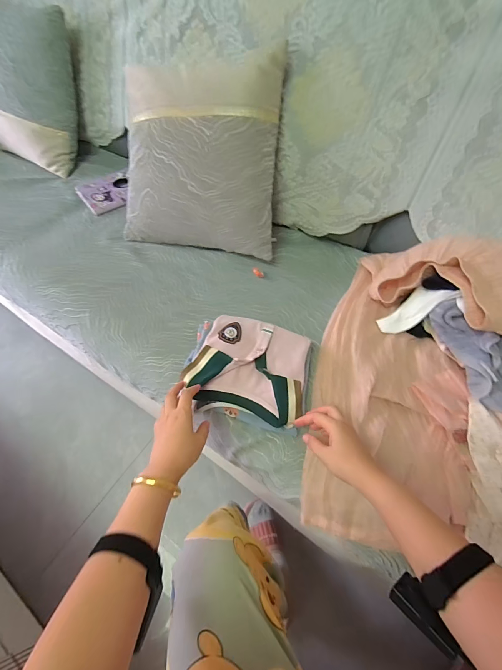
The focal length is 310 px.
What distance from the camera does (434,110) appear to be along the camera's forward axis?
0.592m

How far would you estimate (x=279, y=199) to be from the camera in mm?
799

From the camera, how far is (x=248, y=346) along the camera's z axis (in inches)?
23.88

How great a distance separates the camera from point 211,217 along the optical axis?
740 millimetres

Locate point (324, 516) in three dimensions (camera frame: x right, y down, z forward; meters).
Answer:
(0.124, 0.309, 0.521)

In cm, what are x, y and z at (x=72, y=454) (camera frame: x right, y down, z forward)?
(-55.3, 37.0, 95.1)

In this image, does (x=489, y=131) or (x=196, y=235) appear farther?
(x=196, y=235)

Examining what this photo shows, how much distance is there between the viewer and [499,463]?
0.509 meters

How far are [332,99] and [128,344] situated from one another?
68.9 centimetres

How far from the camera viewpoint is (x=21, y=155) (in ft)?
3.598

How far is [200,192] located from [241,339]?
37.5 cm

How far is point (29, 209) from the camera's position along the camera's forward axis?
3.102 feet

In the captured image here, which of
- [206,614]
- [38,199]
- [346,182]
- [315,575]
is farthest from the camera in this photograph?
[38,199]

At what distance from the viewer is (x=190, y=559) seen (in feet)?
1.366

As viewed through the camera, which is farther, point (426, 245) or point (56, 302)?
point (56, 302)

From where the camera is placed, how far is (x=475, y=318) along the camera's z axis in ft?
1.770

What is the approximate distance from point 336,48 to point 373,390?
68.4cm

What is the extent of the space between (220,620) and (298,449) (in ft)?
0.862

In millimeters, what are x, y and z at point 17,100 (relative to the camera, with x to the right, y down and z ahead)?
(-745, -745, 977)

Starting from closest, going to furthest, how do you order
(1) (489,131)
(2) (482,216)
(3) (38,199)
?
1. (1) (489,131)
2. (2) (482,216)
3. (3) (38,199)

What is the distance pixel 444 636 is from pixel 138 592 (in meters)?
0.309

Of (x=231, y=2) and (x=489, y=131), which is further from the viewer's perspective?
(x=231, y=2)

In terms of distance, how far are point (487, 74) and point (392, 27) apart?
0.629 ft
